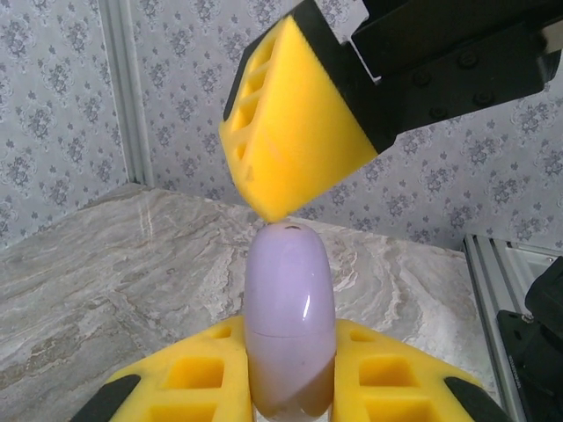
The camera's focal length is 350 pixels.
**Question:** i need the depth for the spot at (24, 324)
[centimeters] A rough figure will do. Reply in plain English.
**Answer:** The camera sees the spot at (24, 324) at a depth of 41 centimeters.

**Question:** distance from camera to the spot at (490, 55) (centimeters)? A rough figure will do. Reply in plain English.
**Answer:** The camera sees the spot at (490, 55) at a depth of 11 centimeters.

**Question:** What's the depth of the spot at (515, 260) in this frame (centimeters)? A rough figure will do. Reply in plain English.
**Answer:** The estimated depth of the spot at (515, 260) from the camera is 59 centimeters.

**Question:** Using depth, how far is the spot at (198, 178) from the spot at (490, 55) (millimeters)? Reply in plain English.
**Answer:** The distance from the spot at (198, 178) to the spot at (490, 55) is 741 millimeters.

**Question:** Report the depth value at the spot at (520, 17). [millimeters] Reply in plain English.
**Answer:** The distance between the lens and the spot at (520, 17) is 99 millimeters.

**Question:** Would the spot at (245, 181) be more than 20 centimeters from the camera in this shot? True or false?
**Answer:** false

